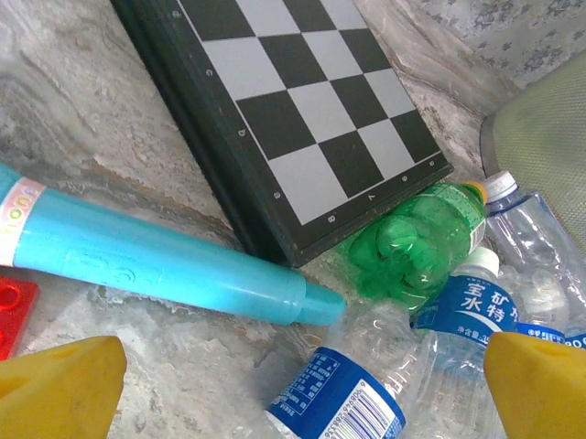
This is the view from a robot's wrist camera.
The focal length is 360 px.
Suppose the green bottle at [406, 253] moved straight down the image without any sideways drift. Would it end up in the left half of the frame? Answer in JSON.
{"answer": "no"}
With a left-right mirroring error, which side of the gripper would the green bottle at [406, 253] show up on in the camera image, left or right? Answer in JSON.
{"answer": "left"}
